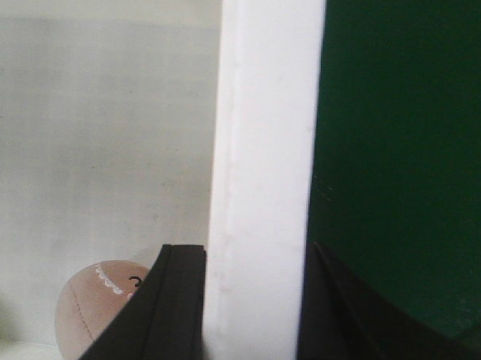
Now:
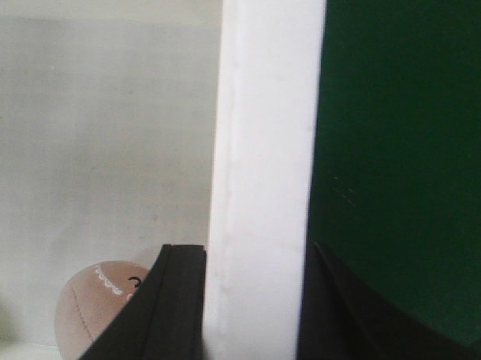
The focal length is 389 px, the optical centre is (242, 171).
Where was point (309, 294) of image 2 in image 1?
on the gripper
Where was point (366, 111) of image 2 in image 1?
[345, 109]
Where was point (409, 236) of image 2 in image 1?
[389, 231]
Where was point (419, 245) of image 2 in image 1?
[399, 239]
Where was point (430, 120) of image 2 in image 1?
[408, 116]
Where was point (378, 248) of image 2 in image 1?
[359, 243]
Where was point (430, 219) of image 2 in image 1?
[410, 213]
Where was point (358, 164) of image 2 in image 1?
[338, 161]
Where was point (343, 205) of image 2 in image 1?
[324, 201]
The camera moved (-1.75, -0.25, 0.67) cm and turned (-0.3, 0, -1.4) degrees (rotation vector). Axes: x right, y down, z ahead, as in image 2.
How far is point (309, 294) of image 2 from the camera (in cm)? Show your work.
Same point in image 1: it moves with the camera, so can't triangulate
Depth by eye: about 9.1 cm
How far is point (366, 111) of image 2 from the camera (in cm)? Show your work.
Same point in image 1: (345, 109)
Lens distortion: small
Without the rotation = (345, 109) rotated by (0.3, 0, 1.4) degrees = (347, 109)
Parallax in x = 347 - 366 = -19 px
Pixels from centre = 347 - 242 = 105 px
Depth = (focal length * move right - pixels from centre * move ahead) / parallax = (389 * (-1.75) - 105 * 0.67) / (-19) = (-680.75 - 70.35) / (-19) = -751.1 / (-19) = 39.5 cm
